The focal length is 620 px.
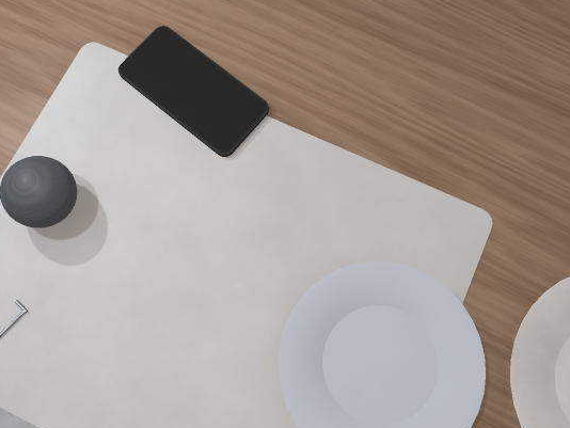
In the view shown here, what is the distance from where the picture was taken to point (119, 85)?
63.1cm

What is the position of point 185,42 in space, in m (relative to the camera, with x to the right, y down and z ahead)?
(-0.104, -0.179, 0.635)

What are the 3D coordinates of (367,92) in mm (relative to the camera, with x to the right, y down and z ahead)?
(85, -125, 632)

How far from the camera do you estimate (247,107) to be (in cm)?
61.7

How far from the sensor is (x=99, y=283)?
57.9 centimetres

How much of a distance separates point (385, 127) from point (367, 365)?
0.234 metres

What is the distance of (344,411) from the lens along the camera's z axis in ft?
1.794

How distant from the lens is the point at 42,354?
0.563 m

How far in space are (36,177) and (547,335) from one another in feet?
1.560

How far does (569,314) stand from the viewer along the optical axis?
22.24 inches

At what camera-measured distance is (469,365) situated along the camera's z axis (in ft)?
1.802

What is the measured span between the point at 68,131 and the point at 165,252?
0.531 ft

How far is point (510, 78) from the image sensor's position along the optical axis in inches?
25.05

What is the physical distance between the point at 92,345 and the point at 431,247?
1.080 feet

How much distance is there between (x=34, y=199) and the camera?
1.758ft

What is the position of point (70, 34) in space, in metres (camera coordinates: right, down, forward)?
(-0.227, -0.190, 0.648)
